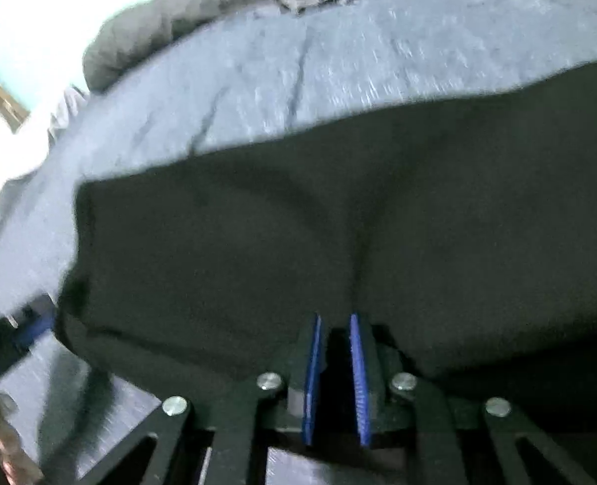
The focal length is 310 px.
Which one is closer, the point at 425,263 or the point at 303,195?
the point at 425,263

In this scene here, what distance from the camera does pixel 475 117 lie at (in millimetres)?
141

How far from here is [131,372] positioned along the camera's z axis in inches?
6.03

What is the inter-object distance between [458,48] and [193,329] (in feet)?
1.12

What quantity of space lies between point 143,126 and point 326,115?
33.8 cm

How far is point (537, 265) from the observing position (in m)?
0.09

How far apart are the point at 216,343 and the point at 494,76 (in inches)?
11.48

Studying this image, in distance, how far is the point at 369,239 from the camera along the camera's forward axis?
0.464ft

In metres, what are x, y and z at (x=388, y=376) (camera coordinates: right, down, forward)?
(0.025, 0.038, 0.078)

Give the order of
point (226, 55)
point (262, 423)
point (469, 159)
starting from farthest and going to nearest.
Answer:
point (226, 55), point (469, 159), point (262, 423)

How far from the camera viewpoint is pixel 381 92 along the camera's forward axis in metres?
0.23

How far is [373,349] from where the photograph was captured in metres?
0.09

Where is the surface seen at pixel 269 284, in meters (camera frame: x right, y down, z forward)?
(-0.015, 0.021, 0.152)

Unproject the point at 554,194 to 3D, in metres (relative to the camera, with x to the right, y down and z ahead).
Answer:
(0.114, -0.023, 0.100)

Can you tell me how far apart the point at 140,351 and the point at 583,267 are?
227 mm

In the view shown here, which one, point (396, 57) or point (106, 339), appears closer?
point (106, 339)

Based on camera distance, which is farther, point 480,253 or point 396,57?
point 396,57

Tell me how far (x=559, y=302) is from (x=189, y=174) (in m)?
0.23

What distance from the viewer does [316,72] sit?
294 millimetres

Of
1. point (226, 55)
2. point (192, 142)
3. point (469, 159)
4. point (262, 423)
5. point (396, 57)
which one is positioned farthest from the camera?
point (226, 55)

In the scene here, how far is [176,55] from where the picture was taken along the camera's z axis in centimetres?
65.8

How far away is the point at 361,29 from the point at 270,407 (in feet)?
1.42

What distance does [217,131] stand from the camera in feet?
0.98
